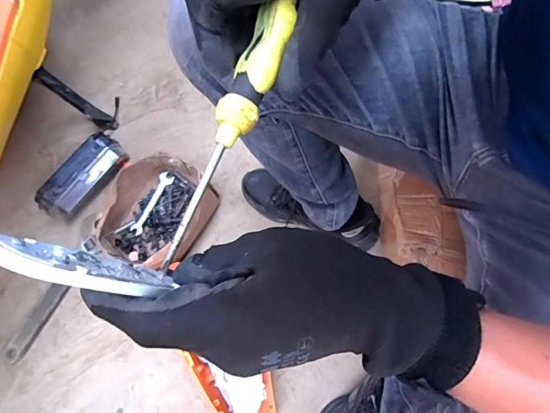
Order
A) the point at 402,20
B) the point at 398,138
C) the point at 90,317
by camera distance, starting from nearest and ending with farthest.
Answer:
the point at 402,20 < the point at 398,138 < the point at 90,317

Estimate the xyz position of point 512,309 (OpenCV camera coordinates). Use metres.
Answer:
(0.194, 0.084, 0.312)

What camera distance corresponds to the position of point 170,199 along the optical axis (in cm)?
74.8

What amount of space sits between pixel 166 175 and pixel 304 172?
0.353m

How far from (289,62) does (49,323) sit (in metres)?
0.689

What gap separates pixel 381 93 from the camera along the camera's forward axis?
1.257ft

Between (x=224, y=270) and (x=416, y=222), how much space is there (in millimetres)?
395

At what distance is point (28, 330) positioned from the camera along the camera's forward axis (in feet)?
2.216

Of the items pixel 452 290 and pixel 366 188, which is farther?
pixel 366 188

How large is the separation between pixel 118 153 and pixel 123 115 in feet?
0.394

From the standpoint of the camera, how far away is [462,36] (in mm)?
378

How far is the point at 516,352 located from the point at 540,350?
1.3 cm

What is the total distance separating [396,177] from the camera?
577 millimetres

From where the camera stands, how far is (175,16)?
0.352 metres

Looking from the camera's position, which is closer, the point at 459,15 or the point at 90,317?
the point at 459,15

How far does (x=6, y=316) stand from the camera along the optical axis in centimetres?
70.1

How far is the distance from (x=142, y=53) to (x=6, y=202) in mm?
442

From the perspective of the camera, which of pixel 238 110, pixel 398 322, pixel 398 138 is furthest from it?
pixel 398 138

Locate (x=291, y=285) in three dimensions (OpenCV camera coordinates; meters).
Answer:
(0.008, 0.037, 0.180)

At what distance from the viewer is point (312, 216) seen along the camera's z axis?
0.602 metres

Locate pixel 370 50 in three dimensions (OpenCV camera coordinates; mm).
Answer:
(91, -148, 363)

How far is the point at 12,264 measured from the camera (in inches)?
5.06

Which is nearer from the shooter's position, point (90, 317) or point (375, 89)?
point (375, 89)
